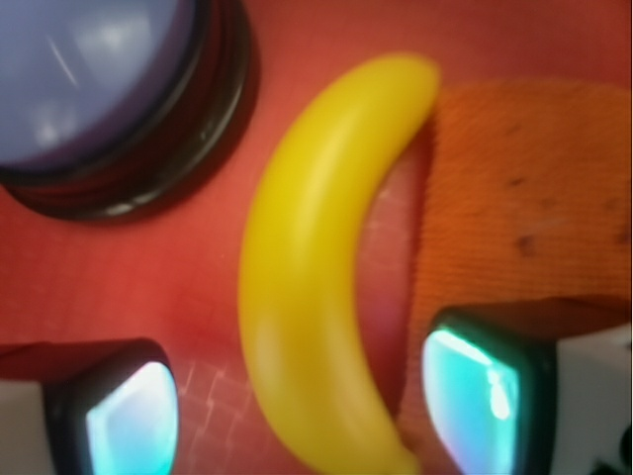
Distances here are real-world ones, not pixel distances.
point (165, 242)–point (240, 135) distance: 0.039 metres
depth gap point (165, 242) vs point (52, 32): 0.027 metres
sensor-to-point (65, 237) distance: 0.100 metres
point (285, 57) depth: 0.098 metres
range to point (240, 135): 0.097 metres
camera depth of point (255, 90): 0.098 metres
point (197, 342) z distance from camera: 0.092 metres
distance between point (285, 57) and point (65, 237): 0.089 metres
